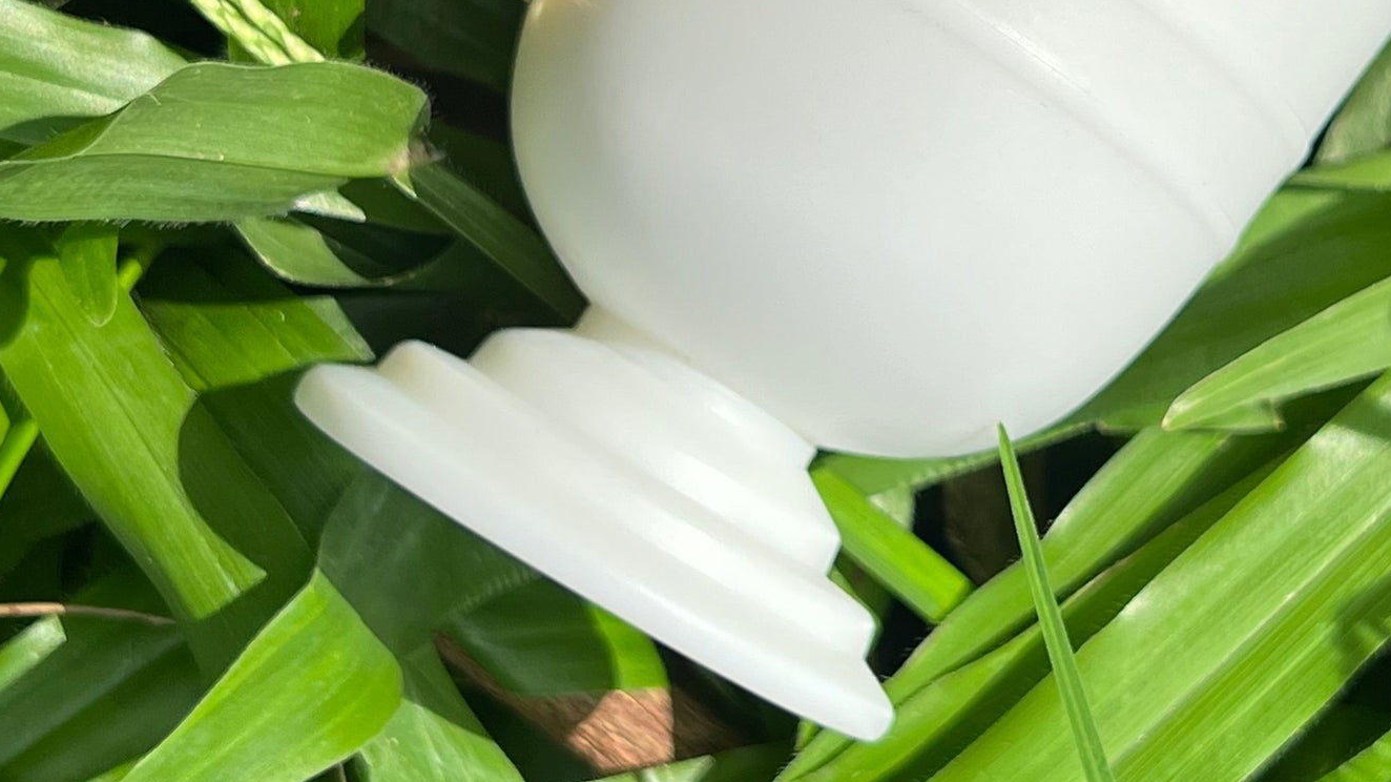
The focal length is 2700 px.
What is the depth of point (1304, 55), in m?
0.164
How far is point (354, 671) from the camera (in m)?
0.179
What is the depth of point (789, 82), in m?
0.157
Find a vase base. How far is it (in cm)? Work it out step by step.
Location: (626, 498)
Edges: (322, 367), (888, 700)
Size in the image = √((888 − 322)² + (700 − 367)²) = 657 px
Actual size ≈ 4.1 cm
Distance = focal length × actual size / size in the image = 2700 × 4.1 / 657 = 16.8 cm
